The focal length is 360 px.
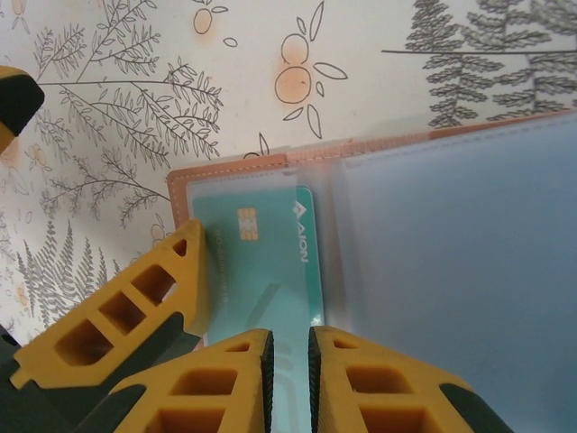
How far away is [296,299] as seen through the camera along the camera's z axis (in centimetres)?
11.9

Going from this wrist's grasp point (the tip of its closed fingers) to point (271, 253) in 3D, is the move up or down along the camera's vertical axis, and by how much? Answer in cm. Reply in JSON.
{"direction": "up", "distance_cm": 2.1}

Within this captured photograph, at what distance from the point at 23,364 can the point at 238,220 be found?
70 mm

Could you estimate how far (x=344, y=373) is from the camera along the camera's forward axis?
68 mm

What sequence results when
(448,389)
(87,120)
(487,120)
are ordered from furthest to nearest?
1. (87,120)
2. (487,120)
3. (448,389)

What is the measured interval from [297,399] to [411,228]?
0.077 meters

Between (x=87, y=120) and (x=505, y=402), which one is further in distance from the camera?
(x=87, y=120)

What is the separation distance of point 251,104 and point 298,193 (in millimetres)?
34

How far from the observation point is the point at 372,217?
102 mm

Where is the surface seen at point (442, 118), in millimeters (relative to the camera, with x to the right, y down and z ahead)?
(38, -24, 88)

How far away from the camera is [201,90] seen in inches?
5.04

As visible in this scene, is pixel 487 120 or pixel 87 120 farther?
pixel 87 120

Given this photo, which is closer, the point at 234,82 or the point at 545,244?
the point at 545,244

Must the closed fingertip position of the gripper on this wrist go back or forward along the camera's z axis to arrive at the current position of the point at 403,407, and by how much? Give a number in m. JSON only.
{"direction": "back", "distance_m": 0.036}

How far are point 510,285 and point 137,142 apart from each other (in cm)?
14.6

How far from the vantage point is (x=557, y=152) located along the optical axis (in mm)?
76

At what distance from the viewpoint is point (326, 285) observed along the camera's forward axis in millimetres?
114

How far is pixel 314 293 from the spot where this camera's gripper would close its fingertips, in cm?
2.4

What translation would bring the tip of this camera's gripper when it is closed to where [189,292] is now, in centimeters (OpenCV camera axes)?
(-3.0, -1.1, 1.2)

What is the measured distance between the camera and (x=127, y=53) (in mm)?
145

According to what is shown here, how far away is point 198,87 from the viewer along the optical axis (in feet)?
0.422

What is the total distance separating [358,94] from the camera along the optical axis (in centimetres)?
9.8

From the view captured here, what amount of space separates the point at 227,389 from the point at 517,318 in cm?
7.1

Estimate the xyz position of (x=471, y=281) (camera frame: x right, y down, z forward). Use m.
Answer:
(0.047, 0.017, 0.091)

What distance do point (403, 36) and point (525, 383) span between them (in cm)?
9.2

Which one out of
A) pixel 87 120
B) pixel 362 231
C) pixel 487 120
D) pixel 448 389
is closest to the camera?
pixel 448 389

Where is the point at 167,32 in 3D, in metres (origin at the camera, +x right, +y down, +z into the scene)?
(-0.045, -0.068, 0.131)
